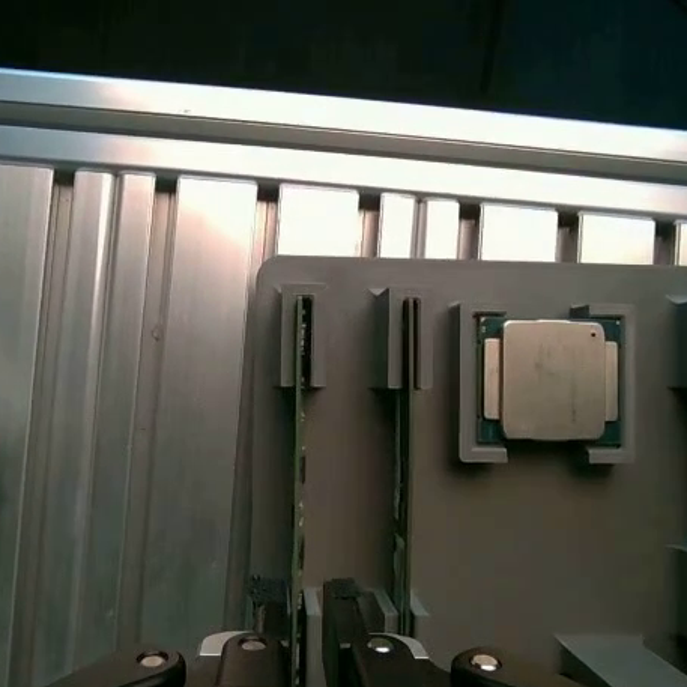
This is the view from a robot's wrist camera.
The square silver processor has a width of 4 cm.
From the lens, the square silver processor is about 21 cm away.
